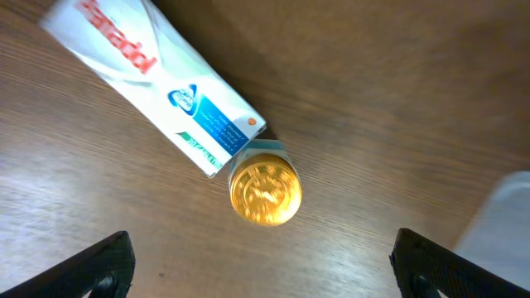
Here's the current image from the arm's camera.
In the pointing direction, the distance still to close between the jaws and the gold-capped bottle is 50 mm.
